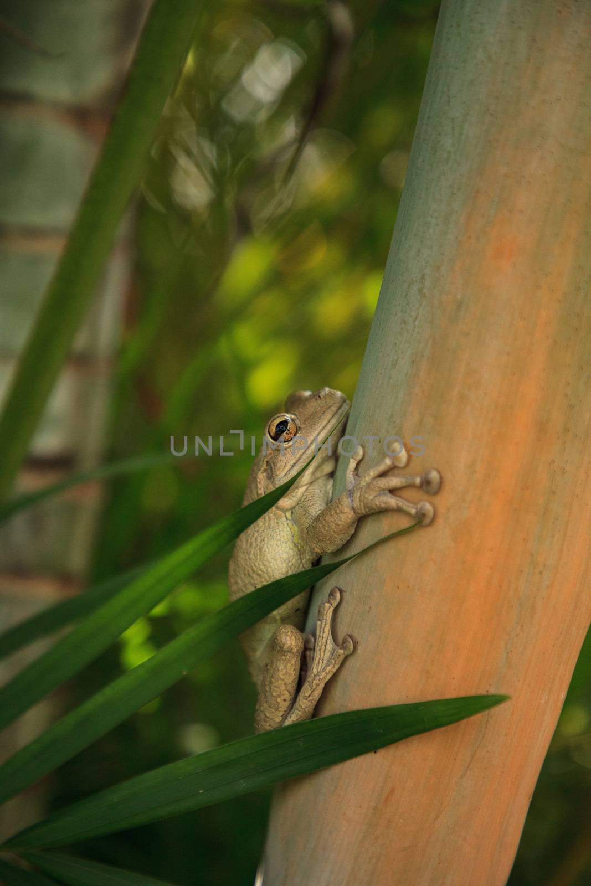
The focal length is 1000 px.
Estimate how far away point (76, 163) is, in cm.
26.3
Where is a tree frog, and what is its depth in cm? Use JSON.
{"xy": [306, 544], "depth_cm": 19.2}
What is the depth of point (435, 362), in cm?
15.2
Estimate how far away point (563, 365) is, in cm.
14.8
